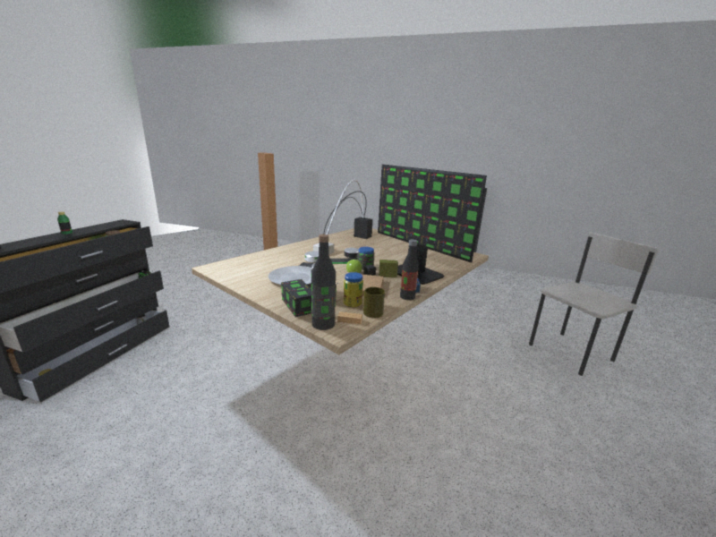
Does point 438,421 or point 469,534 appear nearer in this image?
point 469,534

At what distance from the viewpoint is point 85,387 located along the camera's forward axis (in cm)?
195.0

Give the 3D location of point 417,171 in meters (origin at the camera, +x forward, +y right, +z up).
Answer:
(1.438, 0.255, 0.417)

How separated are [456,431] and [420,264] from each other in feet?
3.039

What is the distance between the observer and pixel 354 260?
4.926ft

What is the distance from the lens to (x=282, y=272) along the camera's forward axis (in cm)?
149.2

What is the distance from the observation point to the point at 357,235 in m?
2.116

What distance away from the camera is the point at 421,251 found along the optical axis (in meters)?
1.521

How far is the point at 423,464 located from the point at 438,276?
883 millimetres

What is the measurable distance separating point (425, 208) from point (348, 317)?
2.054 ft

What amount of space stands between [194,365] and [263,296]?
1.249 m

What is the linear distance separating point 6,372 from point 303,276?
1.734m

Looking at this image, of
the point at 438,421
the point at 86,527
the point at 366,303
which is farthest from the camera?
the point at 438,421

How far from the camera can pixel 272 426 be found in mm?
1738

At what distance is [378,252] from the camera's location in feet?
6.048

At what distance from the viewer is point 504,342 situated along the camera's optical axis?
2581 mm

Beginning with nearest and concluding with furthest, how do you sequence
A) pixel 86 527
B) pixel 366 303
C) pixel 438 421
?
1. pixel 366 303
2. pixel 86 527
3. pixel 438 421

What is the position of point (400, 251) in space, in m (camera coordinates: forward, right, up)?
(1.875, 0.238, 0.093)

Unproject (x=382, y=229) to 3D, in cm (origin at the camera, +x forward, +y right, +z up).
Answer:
(167.6, 12.3, 19.5)

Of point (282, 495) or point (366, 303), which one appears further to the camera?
point (282, 495)

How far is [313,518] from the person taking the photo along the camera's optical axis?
132.2cm

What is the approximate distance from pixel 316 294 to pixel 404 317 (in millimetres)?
1963
